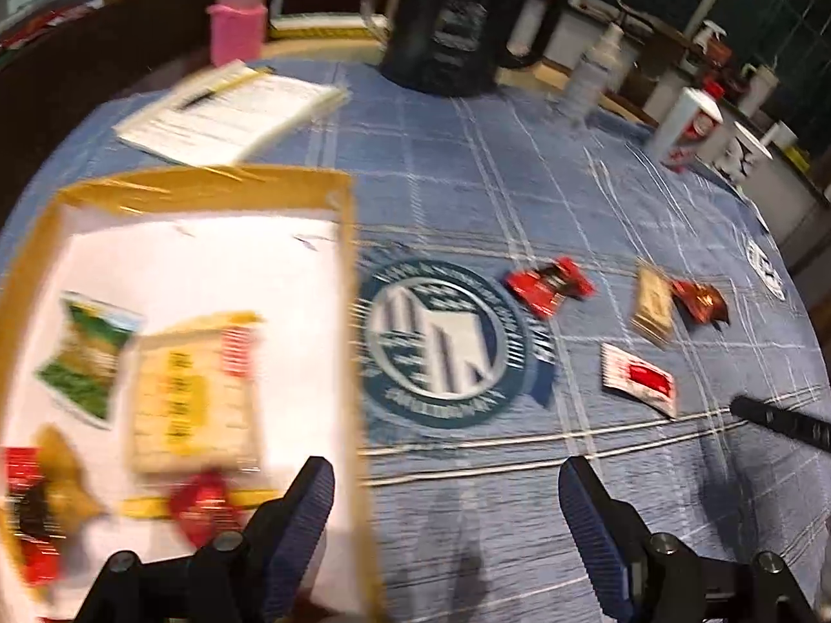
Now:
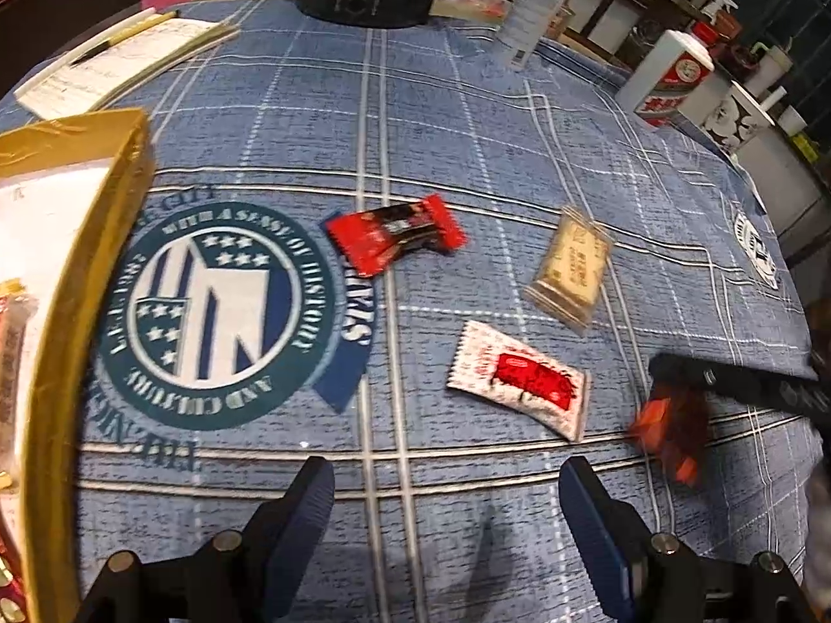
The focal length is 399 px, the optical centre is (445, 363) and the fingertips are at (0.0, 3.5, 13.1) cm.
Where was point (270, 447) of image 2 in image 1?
[510, 435]
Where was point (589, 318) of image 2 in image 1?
[668, 338]
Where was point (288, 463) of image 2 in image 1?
[524, 445]
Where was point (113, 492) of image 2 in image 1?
[394, 484]
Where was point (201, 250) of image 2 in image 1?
[418, 296]
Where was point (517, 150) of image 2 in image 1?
[596, 213]
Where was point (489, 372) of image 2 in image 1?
[625, 376]
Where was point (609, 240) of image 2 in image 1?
[669, 281]
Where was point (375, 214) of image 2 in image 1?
[539, 273]
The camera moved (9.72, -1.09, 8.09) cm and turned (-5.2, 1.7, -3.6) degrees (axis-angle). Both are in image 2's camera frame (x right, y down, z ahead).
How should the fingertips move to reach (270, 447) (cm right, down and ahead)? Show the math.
Match in image 1: (510, 435)
Lens distortion: too large to triangulate
Estimated depth ≈ 14.3 cm
Right of the camera ≈ -6.8 cm
Down from the camera ≈ 3.3 cm
From the fingertips = (right, down, depth) - fingertips = (-6.8, 3.3, 14.3) - (0.0, 3.5, 13.1) = (-6.8, -0.2, 1.2) cm
Between the fingers? no
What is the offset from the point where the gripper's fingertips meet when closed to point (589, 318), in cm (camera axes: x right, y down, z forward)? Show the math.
Match in image 1: (668, 338)
Lens distortion: too large to triangulate
Estimated depth ≈ 21.3 cm
Right of the camera ≈ 8.1 cm
Down from the camera ≈ -2.5 cm
From the fingertips = (right, down, depth) - fingertips = (8.1, -2.5, 21.3) - (0.0, 3.5, 13.1) = (8.1, -6.0, 8.2) cm
Between the fingers? no
